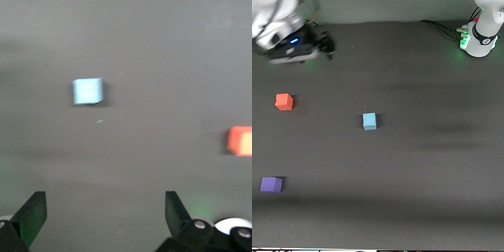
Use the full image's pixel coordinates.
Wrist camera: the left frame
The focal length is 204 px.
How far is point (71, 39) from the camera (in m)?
0.56
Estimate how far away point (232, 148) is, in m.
0.58
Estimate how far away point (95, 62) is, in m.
0.57
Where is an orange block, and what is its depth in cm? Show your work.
Pixel: (246, 141)
Edges: (246, 156), (247, 126)
Span in pixels = √((247 − 246)² + (156 − 126)²) = 30 px
Actual span ≈ 8.4 cm
Depth = focal length × actual span ÷ span in pixels = 204 × 8.4 ÷ 30 = 57.1 cm
